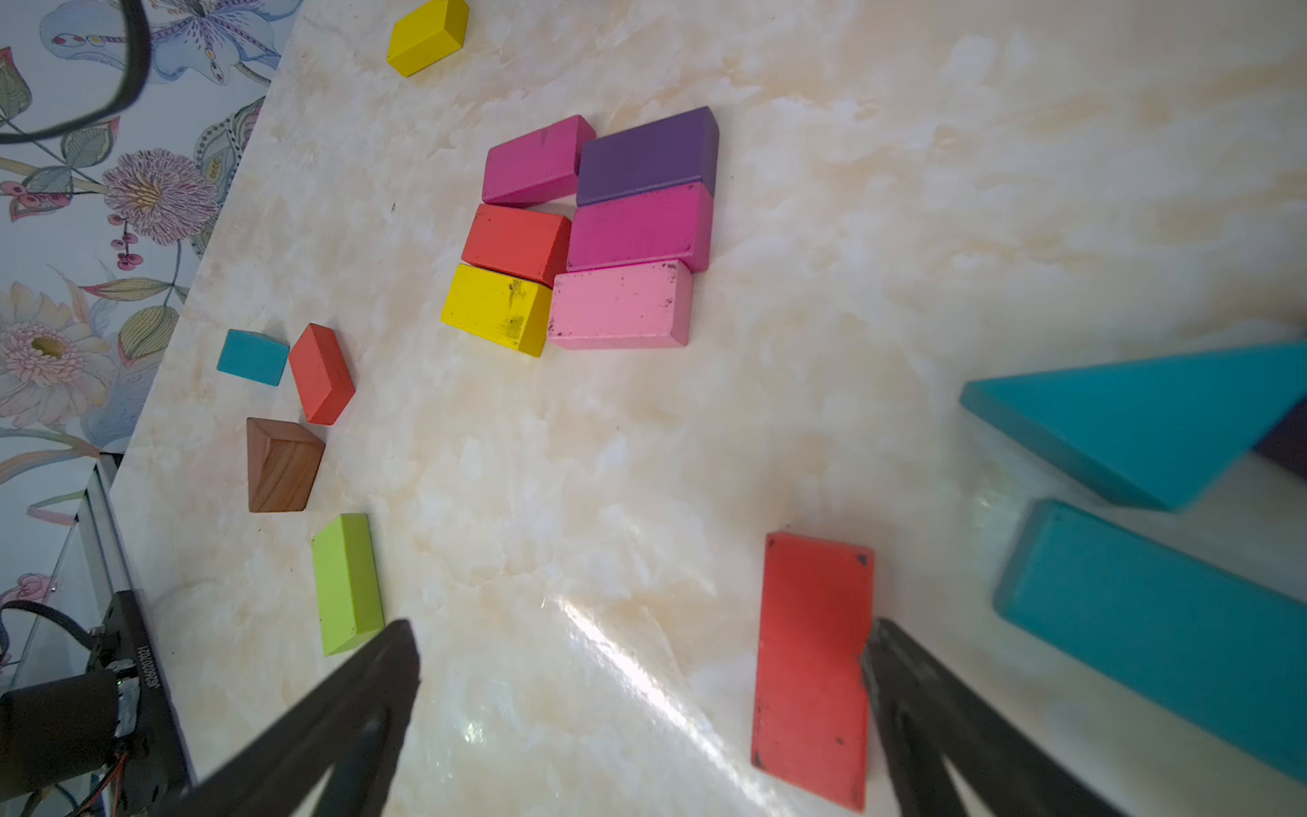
the skewed magenta brick at [533, 165] measured width (m) = 0.033
depth to the skewed magenta brick at [533, 165] (m) = 0.222
viewer distance to the yellow rectangular brick at [497, 308] (m) = 0.216
